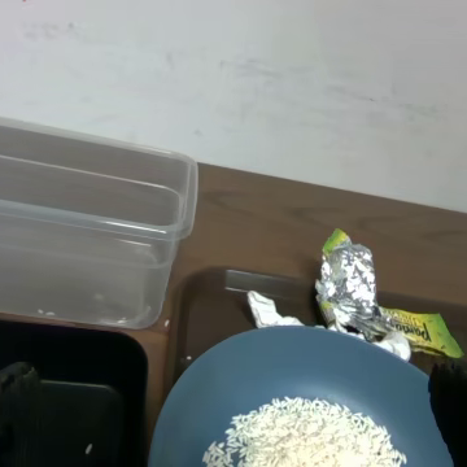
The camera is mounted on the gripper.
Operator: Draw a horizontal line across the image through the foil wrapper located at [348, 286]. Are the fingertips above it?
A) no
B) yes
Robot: A)
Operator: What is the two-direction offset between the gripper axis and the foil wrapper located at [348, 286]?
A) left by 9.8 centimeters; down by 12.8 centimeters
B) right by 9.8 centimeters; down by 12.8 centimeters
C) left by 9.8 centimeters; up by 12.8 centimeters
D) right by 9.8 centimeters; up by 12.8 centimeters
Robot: B)
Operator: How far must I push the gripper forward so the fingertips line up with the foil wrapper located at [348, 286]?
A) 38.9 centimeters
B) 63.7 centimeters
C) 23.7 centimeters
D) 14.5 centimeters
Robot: C)
